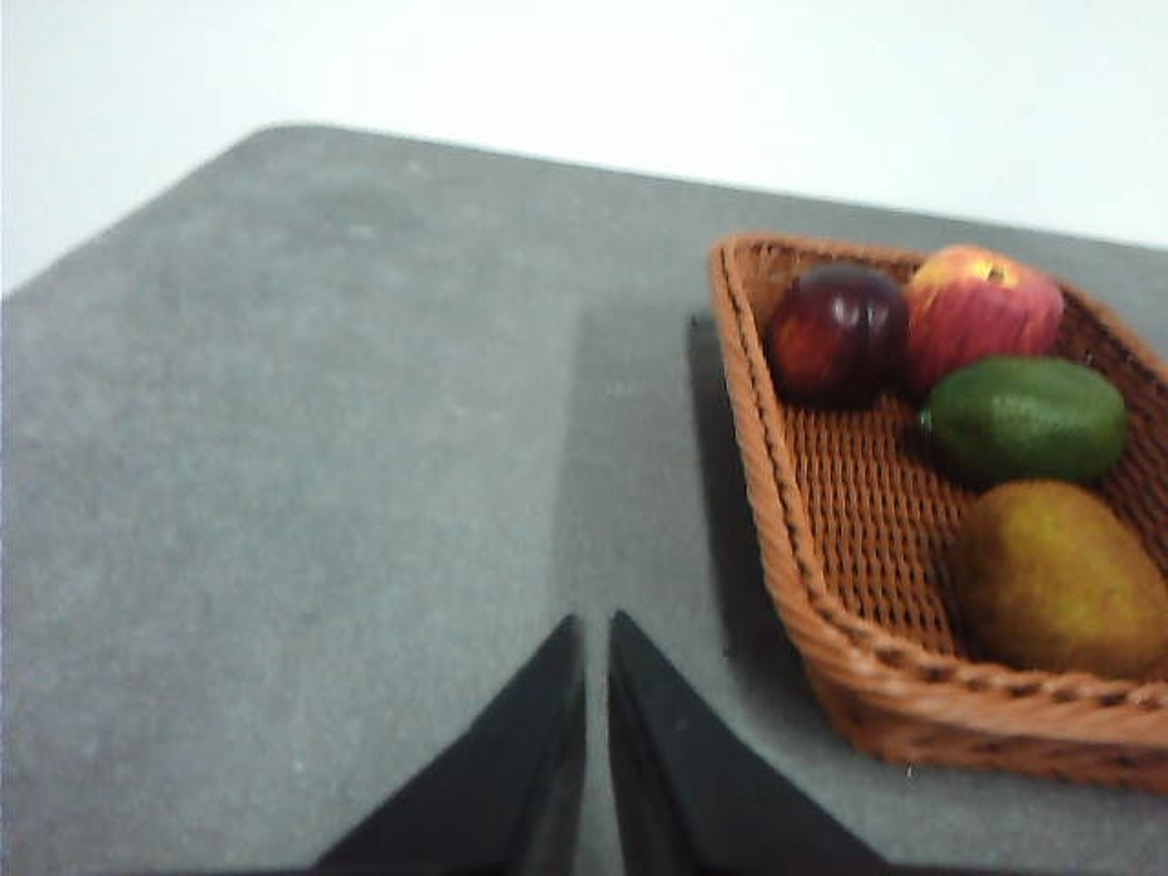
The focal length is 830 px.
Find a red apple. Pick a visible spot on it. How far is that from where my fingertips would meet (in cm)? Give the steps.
Where the fingertips would meet: pixel (604, 638), depth ≈ 12.3 cm
Red apple: pixel (979, 305), depth ≈ 36.5 cm
Forward = object depth - fingertip depth = 36.5 - 12.3 = 24.2 cm
Right of the fingertips ≈ 16.6 cm
Down from the fingertips ≈ -8.8 cm
Distance = √(forward² + right² + down²) = √(24.2² + 16.6² + (-8.8)²) = 30.6 cm
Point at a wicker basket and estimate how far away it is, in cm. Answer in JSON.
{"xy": [858, 519], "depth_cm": 32.8}
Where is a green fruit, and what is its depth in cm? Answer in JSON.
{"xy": [1008, 418], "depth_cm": 32.8}
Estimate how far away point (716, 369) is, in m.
0.432
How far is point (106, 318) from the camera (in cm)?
39.6
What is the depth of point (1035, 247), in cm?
68.3
